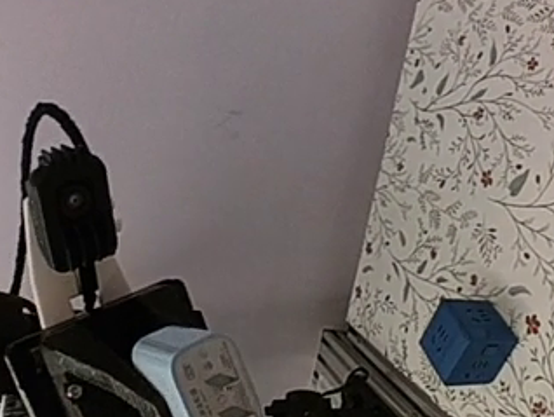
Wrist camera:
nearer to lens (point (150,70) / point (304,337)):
point (150,70)
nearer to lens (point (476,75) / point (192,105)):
point (476,75)
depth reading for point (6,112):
27.1in
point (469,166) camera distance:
24.2in
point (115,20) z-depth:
27.8in
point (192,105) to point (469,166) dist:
14.2in
